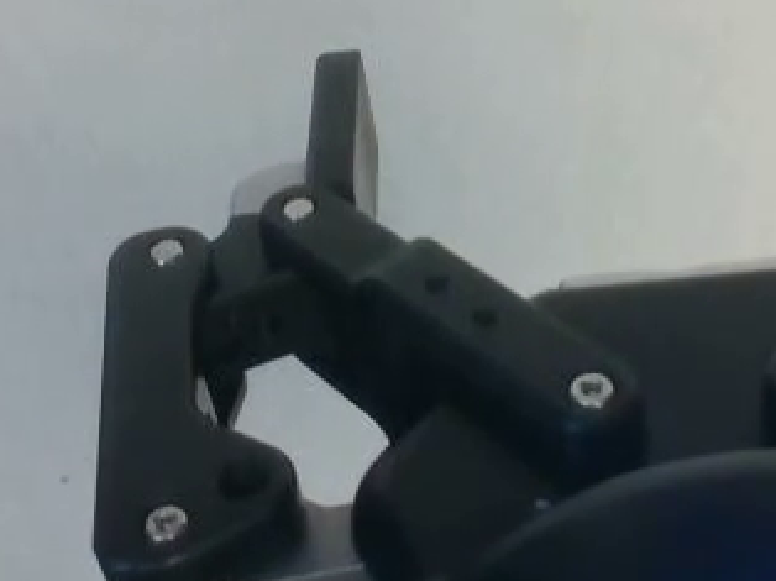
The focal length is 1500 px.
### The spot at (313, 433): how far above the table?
approx. 0.0 centimeters

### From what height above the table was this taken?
approx. 42.0 centimeters

